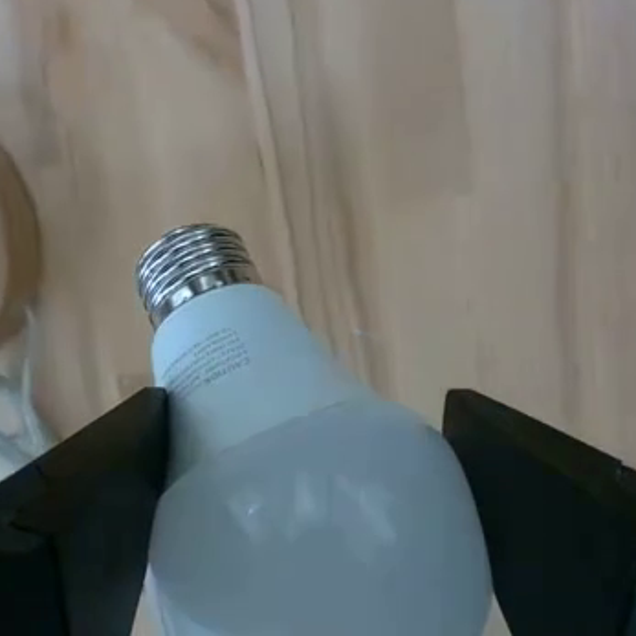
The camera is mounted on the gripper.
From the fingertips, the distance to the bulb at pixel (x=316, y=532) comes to 0.028 meters.
